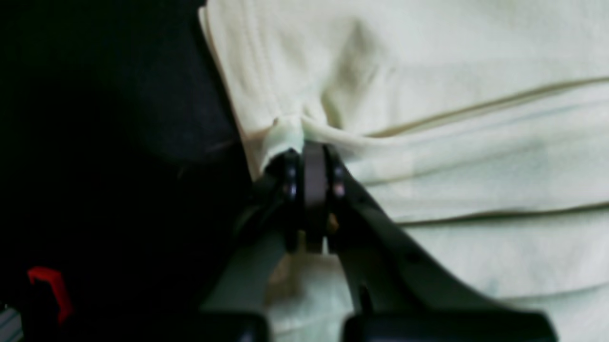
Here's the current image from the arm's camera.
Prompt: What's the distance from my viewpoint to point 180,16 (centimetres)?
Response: 11.2 centimetres

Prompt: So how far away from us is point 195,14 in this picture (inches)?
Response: 4.3 inches

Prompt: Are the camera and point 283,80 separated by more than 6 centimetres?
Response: yes

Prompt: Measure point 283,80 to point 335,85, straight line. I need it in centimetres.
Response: 2.4 centimetres

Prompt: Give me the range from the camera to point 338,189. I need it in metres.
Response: 0.088 metres

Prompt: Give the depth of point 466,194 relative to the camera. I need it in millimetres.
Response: 125 millimetres

